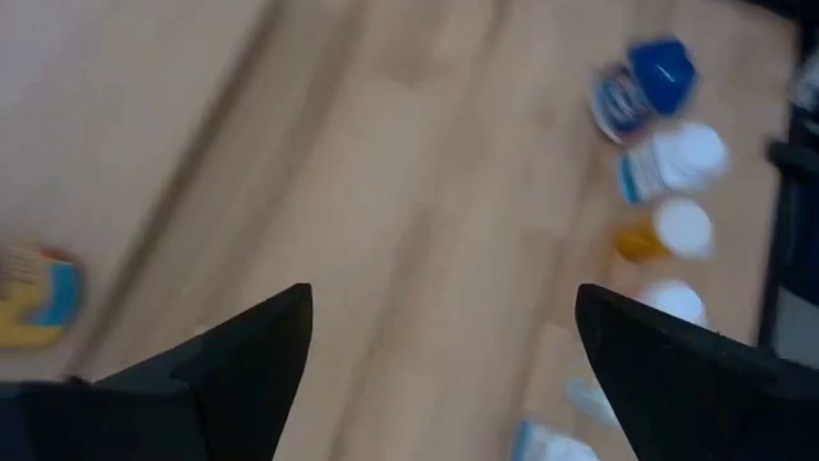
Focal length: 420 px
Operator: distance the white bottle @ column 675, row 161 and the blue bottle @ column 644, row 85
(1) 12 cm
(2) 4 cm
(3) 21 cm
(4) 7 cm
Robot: (4)
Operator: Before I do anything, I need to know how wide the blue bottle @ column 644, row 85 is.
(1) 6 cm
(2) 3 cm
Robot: (1)
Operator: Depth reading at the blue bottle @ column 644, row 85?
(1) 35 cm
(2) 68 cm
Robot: (1)
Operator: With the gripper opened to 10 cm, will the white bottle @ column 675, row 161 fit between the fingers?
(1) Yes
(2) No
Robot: (1)
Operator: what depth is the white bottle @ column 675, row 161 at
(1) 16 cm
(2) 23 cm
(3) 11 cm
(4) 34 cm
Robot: (4)
